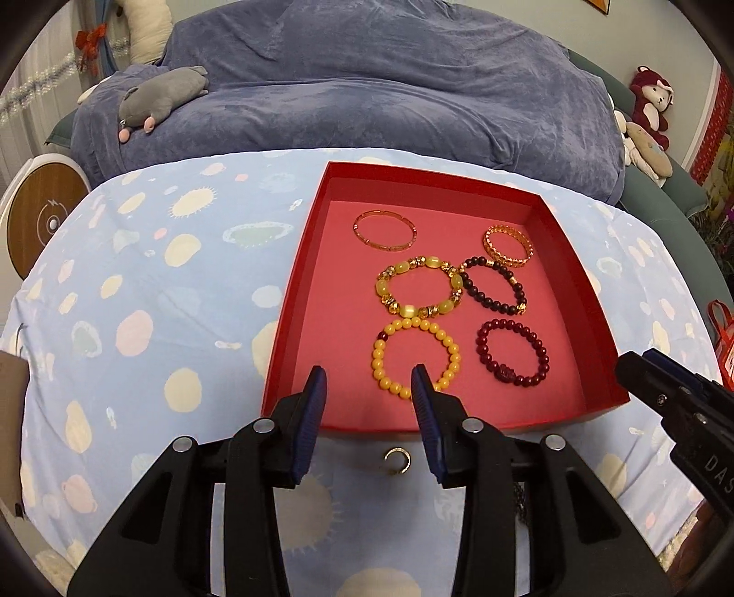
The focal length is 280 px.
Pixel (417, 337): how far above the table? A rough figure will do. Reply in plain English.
Measured up from the table, pixel (417, 337) is at 0 in.
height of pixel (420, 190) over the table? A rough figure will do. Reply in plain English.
Pixel (420, 190) is 1 in above the table.
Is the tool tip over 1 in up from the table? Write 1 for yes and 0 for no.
1.
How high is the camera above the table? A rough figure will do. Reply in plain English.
The camera is 7 in above the table.
